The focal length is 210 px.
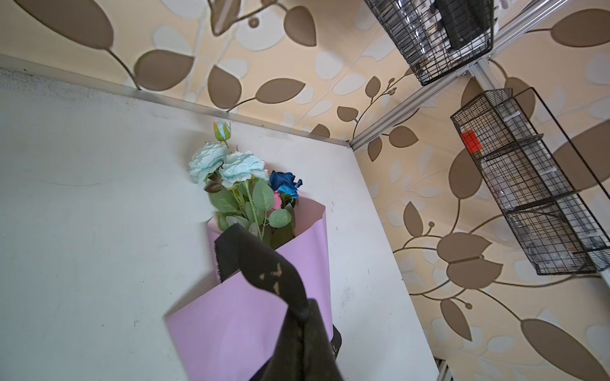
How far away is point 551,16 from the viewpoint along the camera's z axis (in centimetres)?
49.8

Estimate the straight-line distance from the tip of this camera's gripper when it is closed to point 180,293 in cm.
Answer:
26.5

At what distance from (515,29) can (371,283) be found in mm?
688

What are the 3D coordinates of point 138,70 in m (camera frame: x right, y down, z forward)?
(-0.271, -0.183, 0.348)

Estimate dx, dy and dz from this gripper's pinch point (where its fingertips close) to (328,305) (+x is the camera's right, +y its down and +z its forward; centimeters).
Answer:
(4.1, 13.1, 26.6)

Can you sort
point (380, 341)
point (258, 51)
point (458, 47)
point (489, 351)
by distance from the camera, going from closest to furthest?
1. point (458, 47)
2. point (258, 51)
3. point (380, 341)
4. point (489, 351)

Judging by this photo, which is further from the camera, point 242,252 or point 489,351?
point 489,351

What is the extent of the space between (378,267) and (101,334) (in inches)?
22.78

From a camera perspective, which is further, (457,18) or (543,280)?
(543,280)

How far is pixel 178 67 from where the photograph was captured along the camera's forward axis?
0.365 meters

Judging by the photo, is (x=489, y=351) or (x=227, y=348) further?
(x=489, y=351)

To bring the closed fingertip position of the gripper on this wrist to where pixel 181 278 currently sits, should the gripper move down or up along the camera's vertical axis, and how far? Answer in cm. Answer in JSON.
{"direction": "down", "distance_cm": 6.3}

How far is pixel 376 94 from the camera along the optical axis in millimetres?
620

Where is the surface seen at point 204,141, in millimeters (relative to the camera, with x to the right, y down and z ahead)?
(-188, -86, 399)

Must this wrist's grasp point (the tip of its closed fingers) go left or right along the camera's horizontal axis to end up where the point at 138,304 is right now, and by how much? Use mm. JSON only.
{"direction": "left", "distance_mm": 198}

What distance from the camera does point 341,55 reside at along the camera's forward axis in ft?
1.487

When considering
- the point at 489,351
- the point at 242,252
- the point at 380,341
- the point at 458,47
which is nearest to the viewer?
the point at 242,252

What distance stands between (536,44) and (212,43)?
73.9cm

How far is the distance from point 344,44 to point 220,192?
36.6 centimetres

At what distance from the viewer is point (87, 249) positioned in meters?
0.244

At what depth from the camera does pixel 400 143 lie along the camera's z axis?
0.750 metres

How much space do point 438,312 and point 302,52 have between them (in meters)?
0.789

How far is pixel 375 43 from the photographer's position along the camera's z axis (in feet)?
1.494

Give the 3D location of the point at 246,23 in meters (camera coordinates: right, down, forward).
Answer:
(-0.091, -0.248, 0.336)

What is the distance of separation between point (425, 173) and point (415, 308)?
0.428 m

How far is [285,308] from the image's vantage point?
34.4cm

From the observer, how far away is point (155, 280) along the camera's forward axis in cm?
27.3
